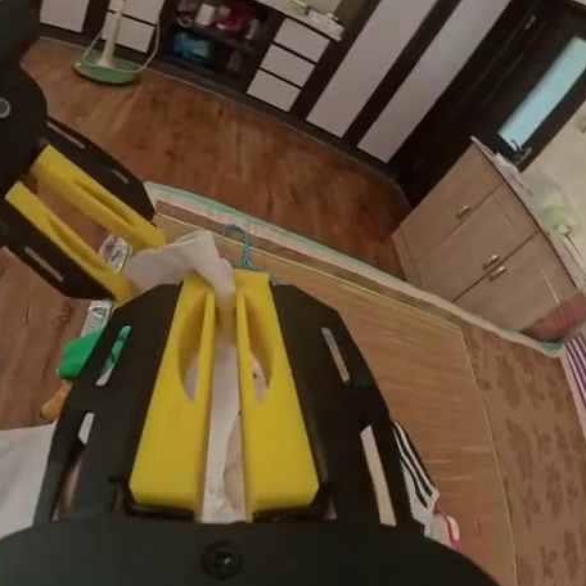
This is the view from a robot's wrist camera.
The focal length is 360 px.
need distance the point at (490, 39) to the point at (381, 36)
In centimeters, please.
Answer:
~93 centimeters
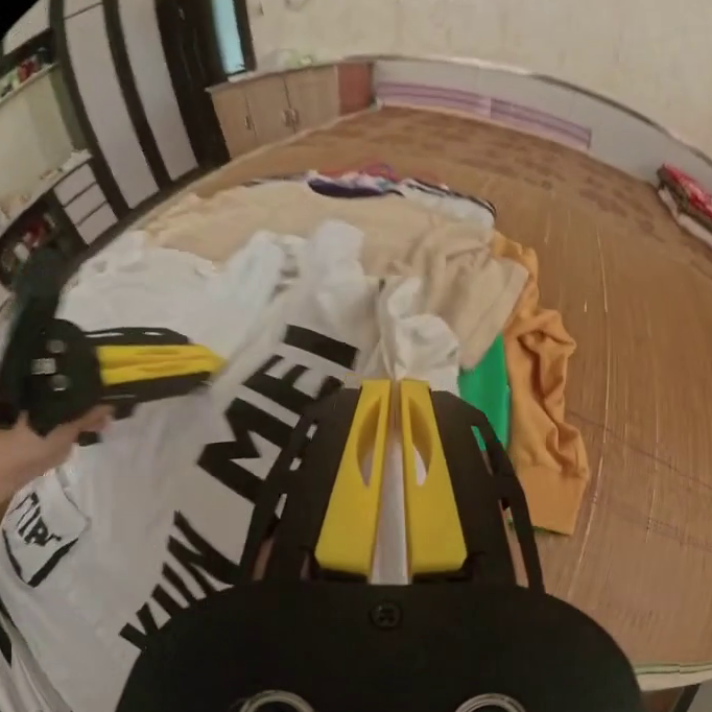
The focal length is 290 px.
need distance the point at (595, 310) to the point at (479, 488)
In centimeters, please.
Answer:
~53 centimeters
